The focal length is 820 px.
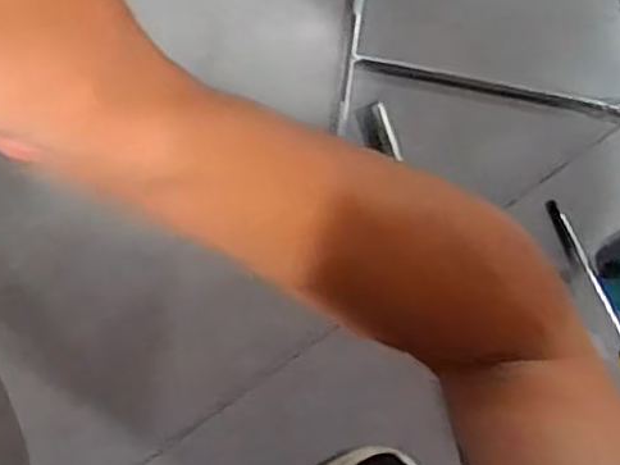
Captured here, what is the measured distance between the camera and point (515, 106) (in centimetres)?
68.9

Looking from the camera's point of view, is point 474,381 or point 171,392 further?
point 171,392

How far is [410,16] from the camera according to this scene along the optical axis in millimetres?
686

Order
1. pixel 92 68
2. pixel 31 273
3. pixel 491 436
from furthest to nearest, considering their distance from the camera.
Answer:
pixel 31 273 > pixel 491 436 > pixel 92 68

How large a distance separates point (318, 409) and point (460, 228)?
42.8 centimetres

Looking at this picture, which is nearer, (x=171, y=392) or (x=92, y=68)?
(x=92, y=68)

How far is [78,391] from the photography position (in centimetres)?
65.9

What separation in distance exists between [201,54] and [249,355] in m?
0.253

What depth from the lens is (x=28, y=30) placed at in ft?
0.576

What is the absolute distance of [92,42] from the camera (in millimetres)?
184

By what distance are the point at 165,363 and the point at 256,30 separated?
0.282m

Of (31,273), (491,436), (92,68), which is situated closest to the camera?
(92,68)

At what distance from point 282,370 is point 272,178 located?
47.0 centimetres

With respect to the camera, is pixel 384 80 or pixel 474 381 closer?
pixel 474 381

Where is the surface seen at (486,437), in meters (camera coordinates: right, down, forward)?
(0.067, 0.077, 0.318)

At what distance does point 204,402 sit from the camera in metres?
0.687

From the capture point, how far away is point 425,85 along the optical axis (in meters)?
0.681

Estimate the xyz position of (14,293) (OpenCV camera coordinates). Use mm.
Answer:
(-235, 48, 652)

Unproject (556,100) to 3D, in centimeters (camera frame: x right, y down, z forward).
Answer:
(21.1, -11.3, 70.2)

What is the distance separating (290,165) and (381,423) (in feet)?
1.562

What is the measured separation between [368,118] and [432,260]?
15.96 inches

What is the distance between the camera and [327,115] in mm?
679

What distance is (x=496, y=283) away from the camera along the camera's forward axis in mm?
308
